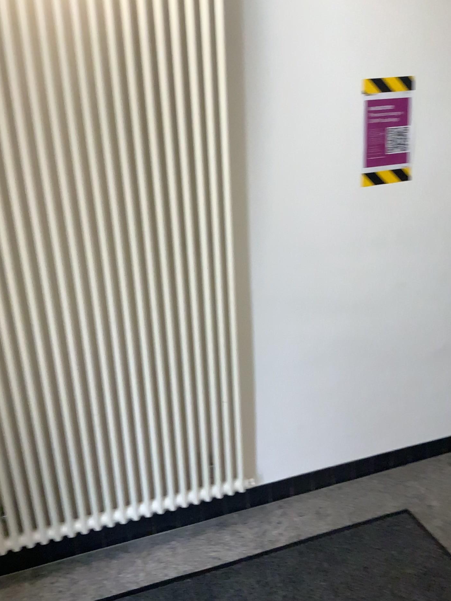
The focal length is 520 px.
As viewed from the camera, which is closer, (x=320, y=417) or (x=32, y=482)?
(x=32, y=482)

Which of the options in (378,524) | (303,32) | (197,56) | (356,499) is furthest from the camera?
(356,499)

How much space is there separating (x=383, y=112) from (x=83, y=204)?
1.09 meters

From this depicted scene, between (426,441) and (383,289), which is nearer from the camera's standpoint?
(383,289)

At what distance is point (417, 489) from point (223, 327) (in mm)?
1138

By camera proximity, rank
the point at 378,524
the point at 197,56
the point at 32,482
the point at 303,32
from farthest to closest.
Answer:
the point at 378,524, the point at 32,482, the point at 303,32, the point at 197,56

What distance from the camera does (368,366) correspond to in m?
2.14

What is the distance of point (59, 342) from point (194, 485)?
778mm

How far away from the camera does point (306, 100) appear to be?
1.73 metres

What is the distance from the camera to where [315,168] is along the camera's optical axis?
5.95 ft

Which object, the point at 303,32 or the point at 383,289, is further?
the point at 383,289

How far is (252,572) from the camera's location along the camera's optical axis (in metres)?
1.83

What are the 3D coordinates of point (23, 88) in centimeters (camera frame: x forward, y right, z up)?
(143, -57, 59)

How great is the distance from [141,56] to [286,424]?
144 cm

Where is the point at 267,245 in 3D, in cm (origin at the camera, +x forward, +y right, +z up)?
(185, 15, 20)

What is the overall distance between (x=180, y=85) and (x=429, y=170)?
1017 mm

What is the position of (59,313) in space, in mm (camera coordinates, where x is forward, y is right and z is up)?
(1647, -531, -41)

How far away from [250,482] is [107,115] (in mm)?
1474

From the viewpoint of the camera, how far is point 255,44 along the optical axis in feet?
5.35

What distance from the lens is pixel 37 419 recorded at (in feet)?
5.65

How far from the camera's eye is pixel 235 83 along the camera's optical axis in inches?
64.7

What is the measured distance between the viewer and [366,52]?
5.73 feet

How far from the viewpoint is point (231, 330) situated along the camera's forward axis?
1.83 meters
